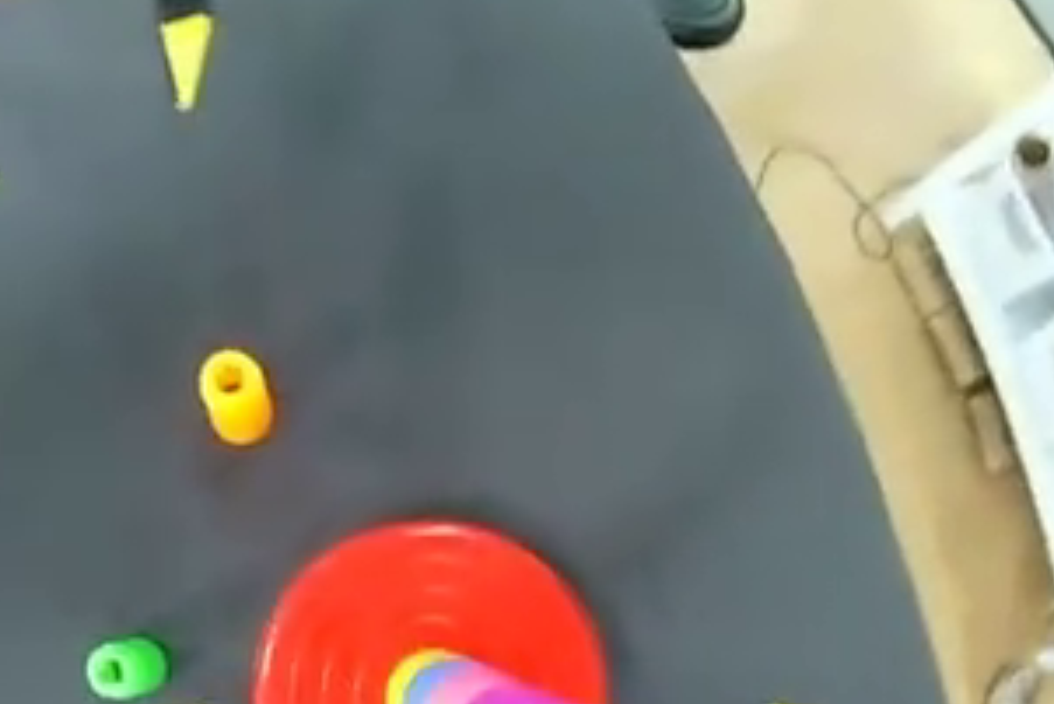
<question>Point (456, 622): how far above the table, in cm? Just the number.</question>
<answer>2</answer>
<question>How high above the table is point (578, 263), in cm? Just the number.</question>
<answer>0</answer>
